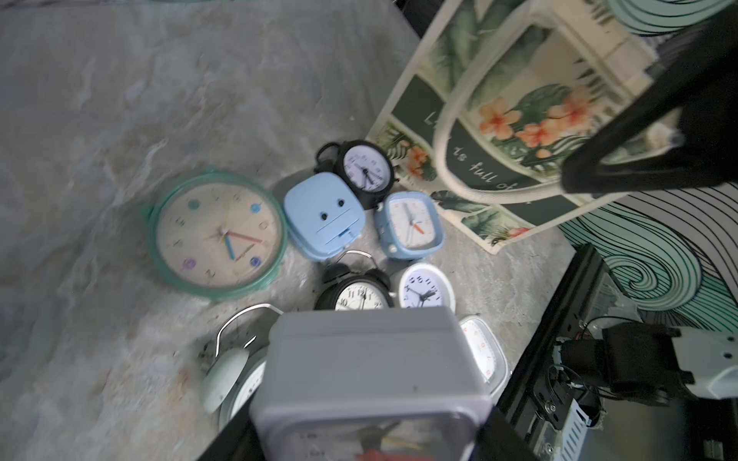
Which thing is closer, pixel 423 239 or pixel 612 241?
pixel 423 239

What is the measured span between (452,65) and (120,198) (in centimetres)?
37.0

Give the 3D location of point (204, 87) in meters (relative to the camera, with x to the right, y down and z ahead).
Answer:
(-0.214, -0.186, 0.345)

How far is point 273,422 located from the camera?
62mm

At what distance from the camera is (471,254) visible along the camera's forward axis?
438 millimetres

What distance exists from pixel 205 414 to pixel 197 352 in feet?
0.172

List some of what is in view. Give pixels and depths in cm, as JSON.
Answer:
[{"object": "grey square alarm clock", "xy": [371, 371], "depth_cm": 6.9}, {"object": "canvas bag", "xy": [499, 120], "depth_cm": 27.3}]

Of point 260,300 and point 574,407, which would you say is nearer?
point 260,300

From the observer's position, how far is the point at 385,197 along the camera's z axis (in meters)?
0.380

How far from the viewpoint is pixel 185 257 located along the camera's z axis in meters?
0.245

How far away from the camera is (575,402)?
0.414 meters

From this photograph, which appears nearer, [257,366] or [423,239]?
[257,366]

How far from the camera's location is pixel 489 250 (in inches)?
17.86

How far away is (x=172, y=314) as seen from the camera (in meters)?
0.251

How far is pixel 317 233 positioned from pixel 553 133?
264 mm

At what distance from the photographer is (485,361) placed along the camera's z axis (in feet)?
1.102

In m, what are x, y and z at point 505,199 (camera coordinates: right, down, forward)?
(0.173, -0.041, 0.315)

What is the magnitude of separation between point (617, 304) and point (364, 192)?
0.594m
